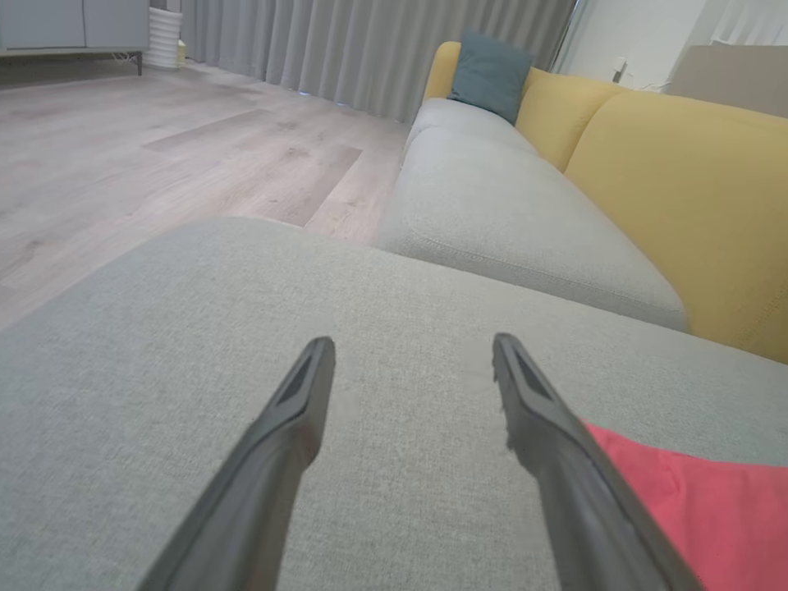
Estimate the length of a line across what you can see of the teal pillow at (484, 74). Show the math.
Real span ≈ 43.5 cm
Endpoints: (457, 67), (523, 86)
Span in the image = sqrt((523 - 457)^2 + (86 - 67)^2) = 69 px
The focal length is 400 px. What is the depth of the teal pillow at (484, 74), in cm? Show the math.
Distance from the camera = focal length * real span / span in the image = 400 * 43.5 / 69 = 252.2 cm
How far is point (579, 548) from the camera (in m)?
0.060
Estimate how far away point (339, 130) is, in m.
2.569
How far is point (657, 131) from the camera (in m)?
1.028
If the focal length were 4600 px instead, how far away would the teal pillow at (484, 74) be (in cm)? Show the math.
Distance from the camera = focal length * real span / span in the image = 4600 * 43.5 / 69 = 2900.0 cm
